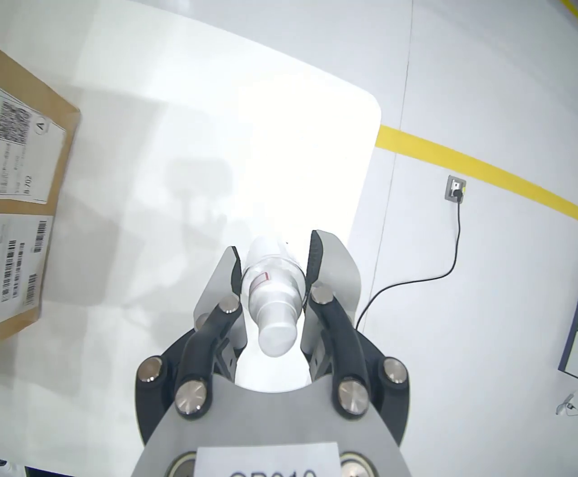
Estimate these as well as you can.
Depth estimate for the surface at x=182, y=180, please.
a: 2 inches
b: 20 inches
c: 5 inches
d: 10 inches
d
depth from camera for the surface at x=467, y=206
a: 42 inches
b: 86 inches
a
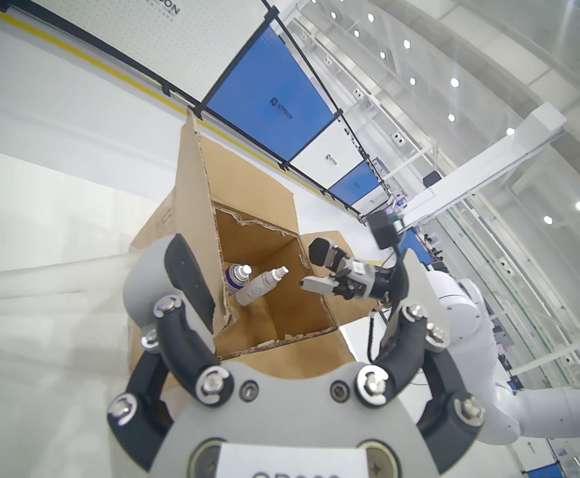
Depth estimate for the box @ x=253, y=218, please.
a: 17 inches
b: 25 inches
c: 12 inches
a
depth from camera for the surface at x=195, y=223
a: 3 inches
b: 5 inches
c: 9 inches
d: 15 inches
c
